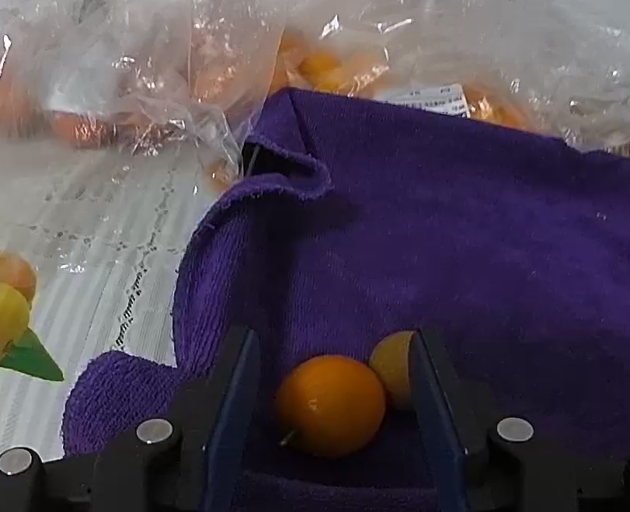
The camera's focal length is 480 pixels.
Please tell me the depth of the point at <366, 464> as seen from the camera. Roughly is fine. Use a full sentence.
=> The z-distance from the camera to the point at <366, 464> is 14 centimeters.
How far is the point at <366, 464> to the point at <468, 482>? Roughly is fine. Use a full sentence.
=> Taking depth into account, the point at <366, 464> and the point at <468, 482> are 8 centimeters apart.
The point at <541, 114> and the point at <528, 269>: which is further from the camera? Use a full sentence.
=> Of the two, the point at <541, 114> and the point at <528, 269>, the farther is the point at <541, 114>.
